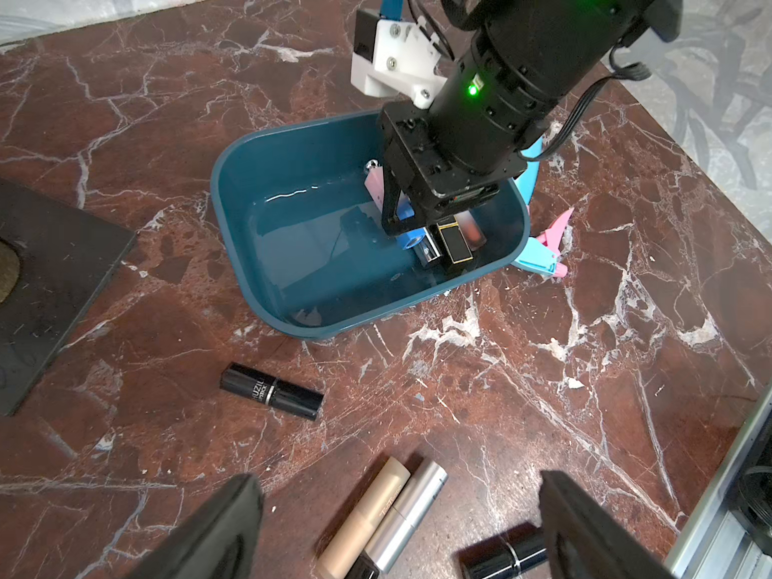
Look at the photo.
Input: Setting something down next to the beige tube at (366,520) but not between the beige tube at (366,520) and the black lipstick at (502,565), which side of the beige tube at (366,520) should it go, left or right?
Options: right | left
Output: left
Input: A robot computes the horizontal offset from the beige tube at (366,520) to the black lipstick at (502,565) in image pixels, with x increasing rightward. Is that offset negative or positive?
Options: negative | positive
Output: positive
